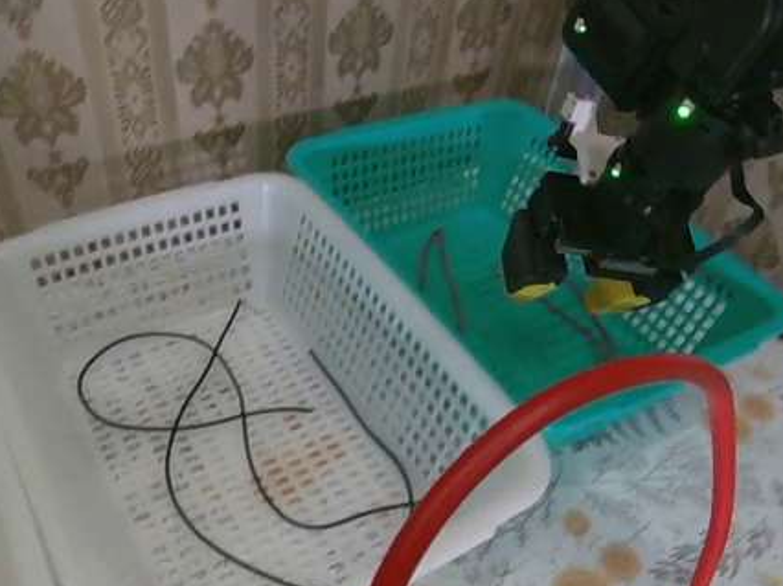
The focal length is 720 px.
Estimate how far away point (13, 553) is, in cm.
35.0
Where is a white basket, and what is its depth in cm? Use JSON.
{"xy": [122, 219], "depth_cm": 52.7}
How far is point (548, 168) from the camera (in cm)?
67.6
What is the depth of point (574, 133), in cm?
49.2
